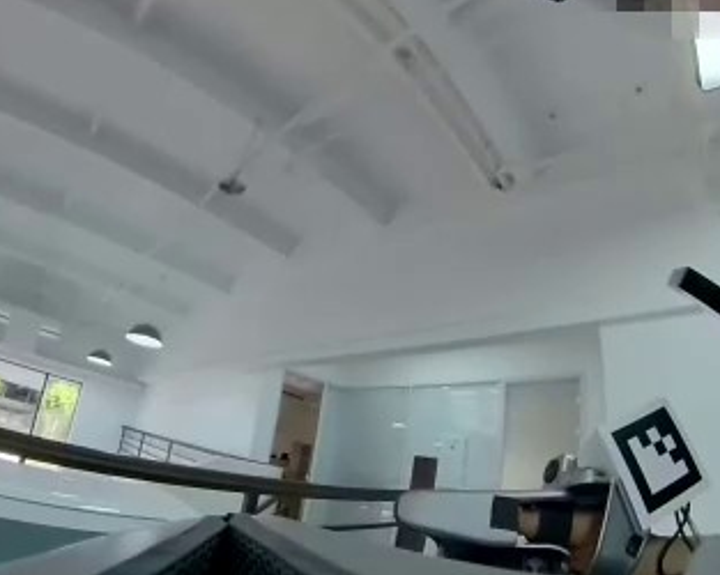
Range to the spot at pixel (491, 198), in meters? 3.726 meters
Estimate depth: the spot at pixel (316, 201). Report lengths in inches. 153.7 inches
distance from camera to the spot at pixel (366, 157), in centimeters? 337.6 centimeters
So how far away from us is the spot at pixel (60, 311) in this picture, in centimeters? 448.3 centimeters
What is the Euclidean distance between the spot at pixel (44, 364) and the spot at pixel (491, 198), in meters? 6.719 meters
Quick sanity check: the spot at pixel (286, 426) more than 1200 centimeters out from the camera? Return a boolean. false
